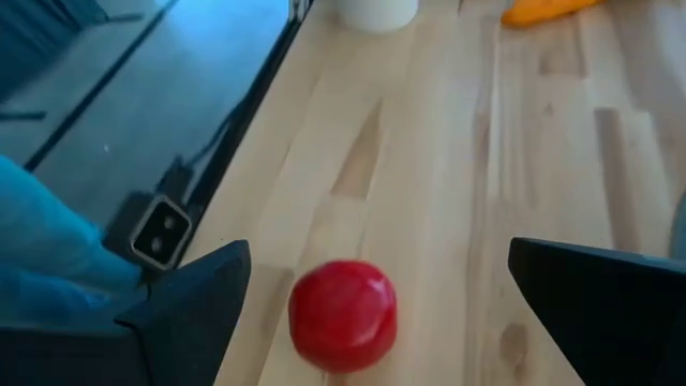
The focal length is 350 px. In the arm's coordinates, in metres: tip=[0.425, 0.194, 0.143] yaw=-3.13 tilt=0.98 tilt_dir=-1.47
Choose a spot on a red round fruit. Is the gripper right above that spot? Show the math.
Red round fruit: at (341, 303)
Going straight down, the gripper lands at: (391, 332)
Gap right in the picture: about -0.026 m
Gap up in the picture: about 0.012 m
Picture right, in the arm's axes = (cos(yaw), sin(yaw)) = (cos(-3.13), sin(-3.13)) = (-1.000, -0.012)
Picture up, in the arm's axes = (-sin(yaw), cos(yaw)) = (0.012, -1.000)
Move = gap right * picture right + gap up * picture up = -0.026 * (-1.000, -0.012) + 0.012 * (0.012, -1.000) = (0.026, -0.012) m
New position = tip + move = (0.425, 0.194) + (0.026, -0.012) = (0.451, 0.182) m
Length of the move = sqrt(0.026^2 + (-0.012)^2) = 0.029 m
Lined up (within 0.02 m)? 0.029 >= 0.02, so no
